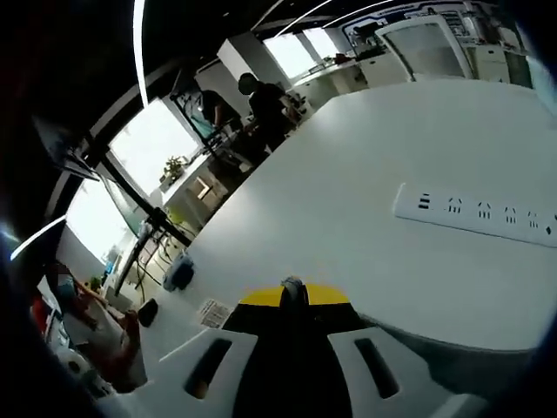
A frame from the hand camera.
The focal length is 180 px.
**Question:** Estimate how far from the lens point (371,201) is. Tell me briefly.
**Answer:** The camera sees point (371,201) at a depth of 9.3 in.

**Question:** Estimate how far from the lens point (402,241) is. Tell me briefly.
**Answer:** The camera sees point (402,241) at a depth of 6.7 in.

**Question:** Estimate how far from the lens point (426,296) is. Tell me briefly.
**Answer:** The camera sees point (426,296) at a depth of 4.6 in.

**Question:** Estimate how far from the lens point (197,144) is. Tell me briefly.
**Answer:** The camera sees point (197,144) at a depth of 142.4 in.

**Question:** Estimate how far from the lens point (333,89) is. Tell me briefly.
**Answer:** The camera sees point (333,89) at a depth of 97.5 in.

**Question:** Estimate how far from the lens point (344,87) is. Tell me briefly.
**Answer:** The camera sees point (344,87) at a depth of 100.4 in.

